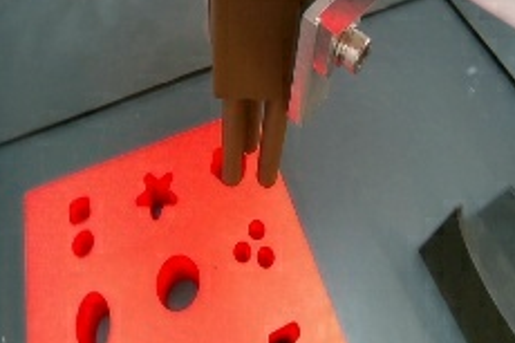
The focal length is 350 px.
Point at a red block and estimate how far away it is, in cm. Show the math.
Position in the image: (124, 245)
Edges: (25, 269), (314, 269)
Apparent size = 314 − 25 = 289 px
Actual size ≈ 24.1 cm
Depth = focal length × actual size ÷ apparent size = 350 × 24.1 ÷ 289 = 29.2 cm
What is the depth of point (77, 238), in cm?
30.4
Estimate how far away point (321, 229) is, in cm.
36.6
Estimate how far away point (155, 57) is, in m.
0.430
